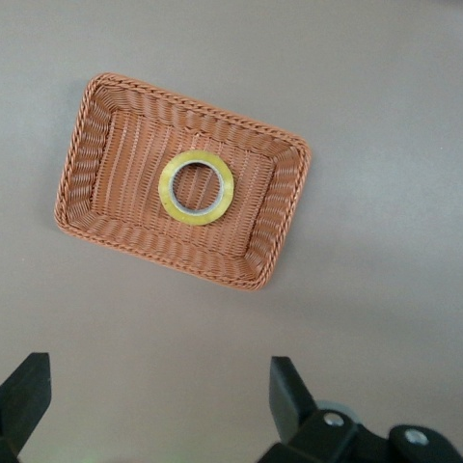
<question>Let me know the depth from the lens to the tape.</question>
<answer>22.3 inches</answer>
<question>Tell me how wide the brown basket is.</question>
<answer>9.6 inches</answer>
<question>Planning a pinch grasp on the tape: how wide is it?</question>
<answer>4.4 inches</answer>
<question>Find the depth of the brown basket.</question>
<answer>23.4 inches</answer>
